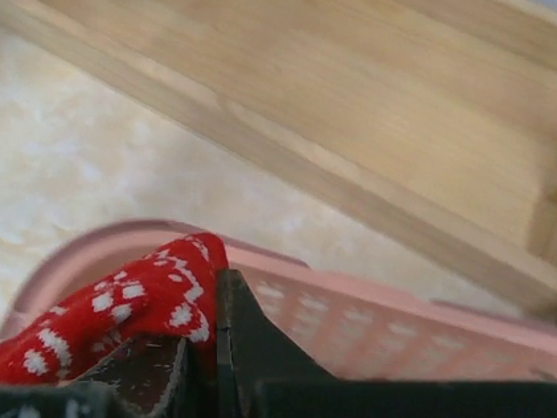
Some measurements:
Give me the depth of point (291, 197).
0.467 metres
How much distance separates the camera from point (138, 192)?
0.460 metres
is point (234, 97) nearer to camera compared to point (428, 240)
No
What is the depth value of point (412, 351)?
0.298 metres
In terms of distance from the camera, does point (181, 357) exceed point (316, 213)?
No
